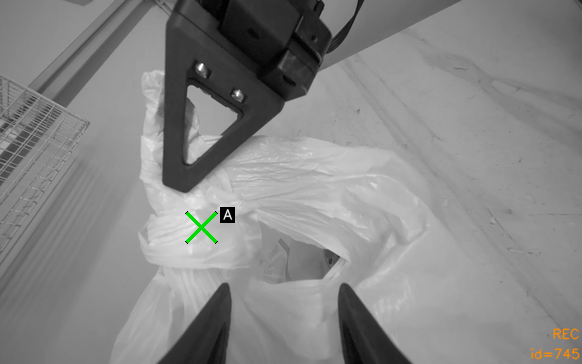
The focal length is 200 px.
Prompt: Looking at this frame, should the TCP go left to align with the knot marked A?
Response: Yes

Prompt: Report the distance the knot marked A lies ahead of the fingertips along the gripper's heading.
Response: 0.040 meters

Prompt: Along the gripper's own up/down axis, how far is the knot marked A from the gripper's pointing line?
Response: 0.006 meters up

